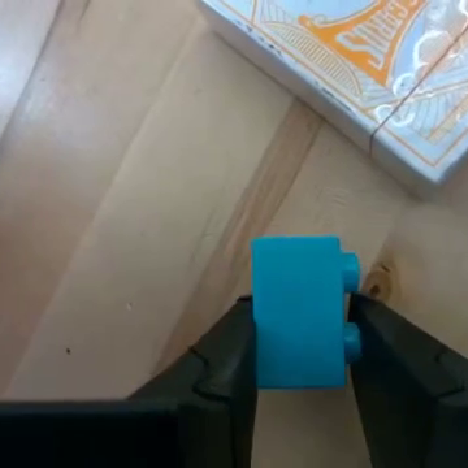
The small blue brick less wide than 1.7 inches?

yes

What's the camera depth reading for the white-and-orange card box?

4 inches

